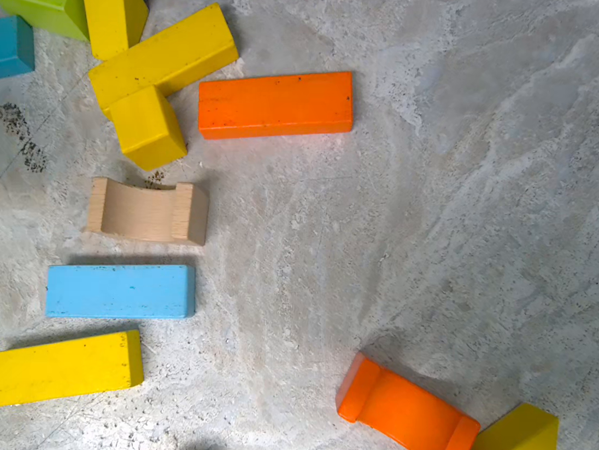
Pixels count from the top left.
1. From this photo, how wide is the blue block at column 138, row 290 (cm)? Roughly is fine. Reply in plain English.
The breadth of the blue block at column 138, row 290 is about 3 cm.
2. How long would the blue block at column 138, row 290 be if I held it up to a ruler (cm)? Roughly is fine. Reply in plain English.
The span of the blue block at column 138, row 290 along its longest direction is 9 cm.
